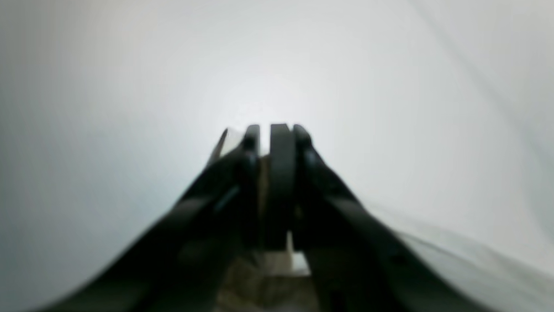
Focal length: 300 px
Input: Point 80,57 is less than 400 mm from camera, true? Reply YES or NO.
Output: YES
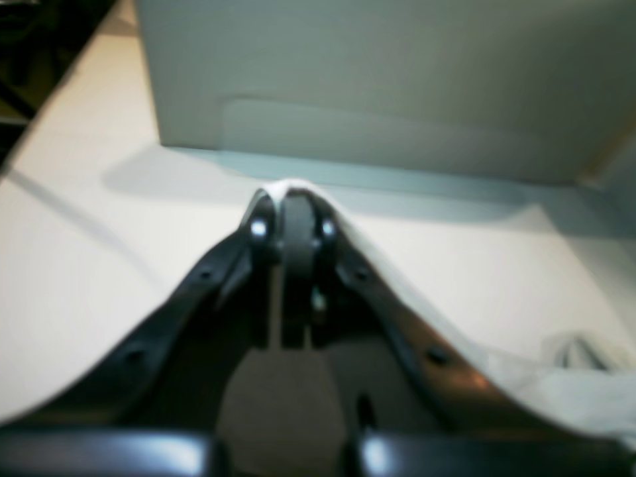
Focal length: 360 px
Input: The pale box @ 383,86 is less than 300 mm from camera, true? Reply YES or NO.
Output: NO
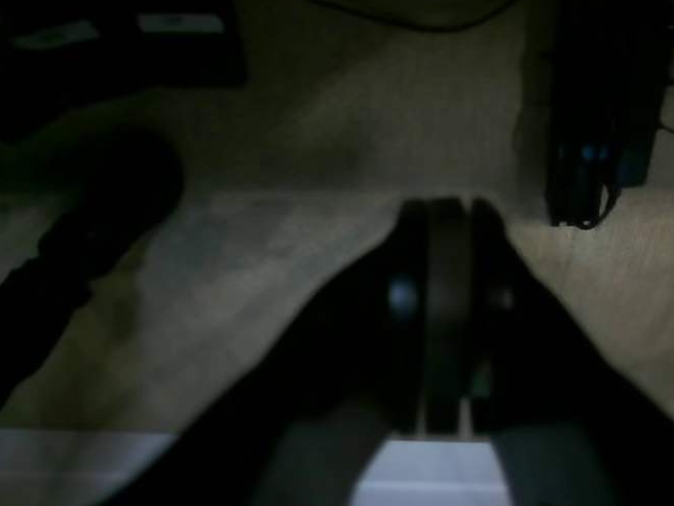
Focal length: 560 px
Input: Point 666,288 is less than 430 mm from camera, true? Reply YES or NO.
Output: NO
